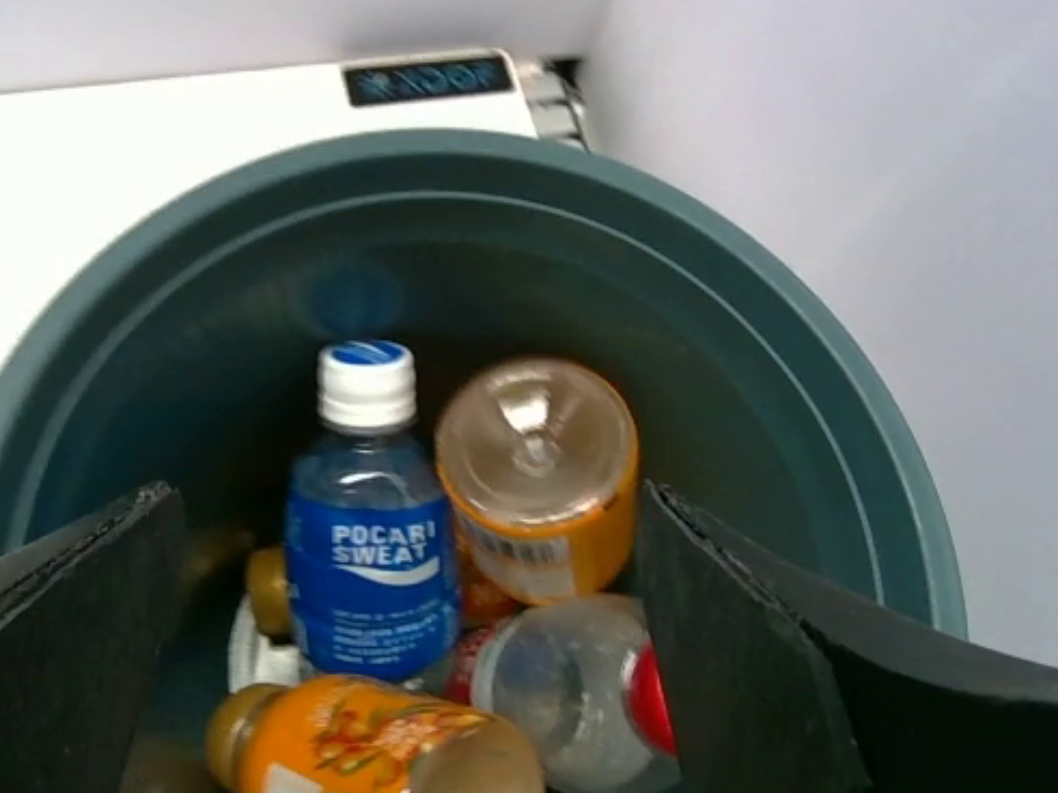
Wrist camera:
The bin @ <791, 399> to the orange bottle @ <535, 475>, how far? roughly 7.6 cm
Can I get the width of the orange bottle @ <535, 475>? Something like 6.1 cm.
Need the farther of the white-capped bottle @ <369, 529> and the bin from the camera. Probably the white-capped bottle.
